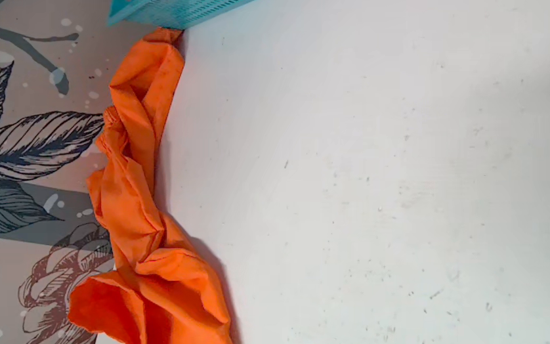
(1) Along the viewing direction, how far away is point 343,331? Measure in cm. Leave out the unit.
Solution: 29.8
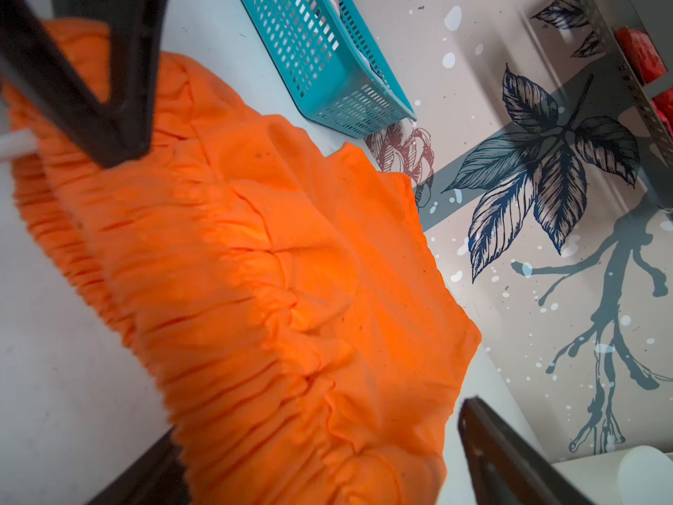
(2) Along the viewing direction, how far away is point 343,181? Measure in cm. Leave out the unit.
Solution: 30.8
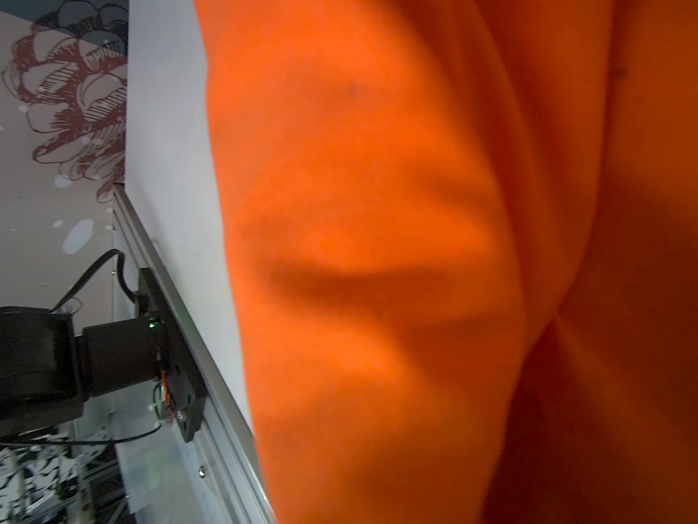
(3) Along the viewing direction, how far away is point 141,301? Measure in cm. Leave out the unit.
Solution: 34.8
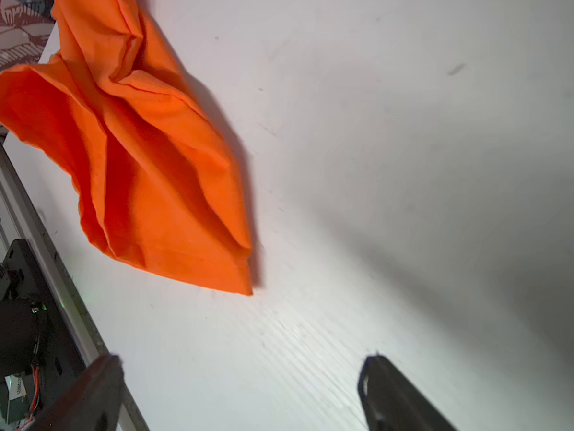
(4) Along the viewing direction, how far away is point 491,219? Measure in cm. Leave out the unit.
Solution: 15.8
